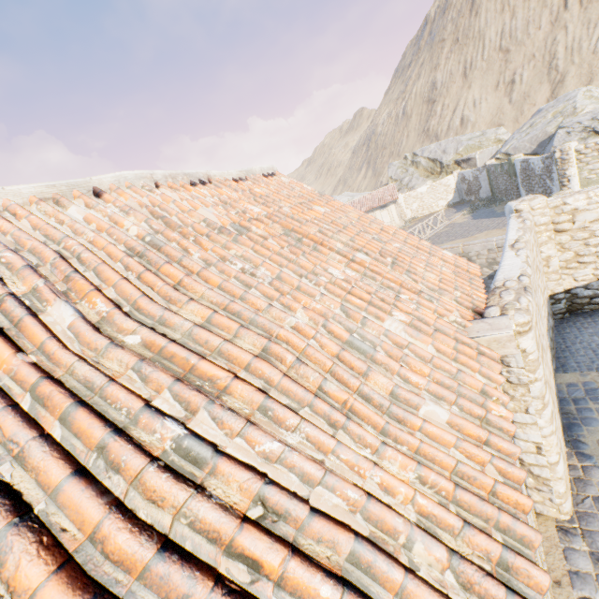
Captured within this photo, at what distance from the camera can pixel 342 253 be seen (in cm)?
375

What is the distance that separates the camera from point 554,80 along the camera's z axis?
4044 centimetres

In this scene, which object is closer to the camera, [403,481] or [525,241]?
[403,481]

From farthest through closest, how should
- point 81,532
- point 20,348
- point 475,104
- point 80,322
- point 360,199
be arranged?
1. point 475,104
2. point 360,199
3. point 80,322
4. point 20,348
5. point 81,532

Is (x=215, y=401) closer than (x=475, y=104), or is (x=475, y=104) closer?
(x=215, y=401)

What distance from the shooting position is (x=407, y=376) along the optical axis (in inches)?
87.8

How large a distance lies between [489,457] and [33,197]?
3.94m

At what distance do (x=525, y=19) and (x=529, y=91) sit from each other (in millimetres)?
17299

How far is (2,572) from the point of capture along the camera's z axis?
0.93 meters

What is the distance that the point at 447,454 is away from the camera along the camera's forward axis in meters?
1.75

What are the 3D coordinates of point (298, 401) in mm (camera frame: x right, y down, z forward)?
(-8, 605, 1769)

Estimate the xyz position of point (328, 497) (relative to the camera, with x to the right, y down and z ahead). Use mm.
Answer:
(138, 926, 1400)

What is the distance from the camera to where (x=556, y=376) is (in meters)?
6.17

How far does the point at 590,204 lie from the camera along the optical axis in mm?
6848

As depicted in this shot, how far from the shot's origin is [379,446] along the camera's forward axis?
5.45 feet

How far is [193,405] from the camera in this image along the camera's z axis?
152 cm

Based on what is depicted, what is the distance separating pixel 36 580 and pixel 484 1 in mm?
87496

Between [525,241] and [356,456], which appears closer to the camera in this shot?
[356,456]

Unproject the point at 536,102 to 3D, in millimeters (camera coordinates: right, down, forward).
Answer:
(32752, -27196, 41344)

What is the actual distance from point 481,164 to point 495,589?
123 ft

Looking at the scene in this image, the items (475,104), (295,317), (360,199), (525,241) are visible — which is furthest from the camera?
(475,104)

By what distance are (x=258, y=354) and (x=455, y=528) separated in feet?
4.50

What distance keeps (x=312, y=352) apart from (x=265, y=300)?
2.12 ft
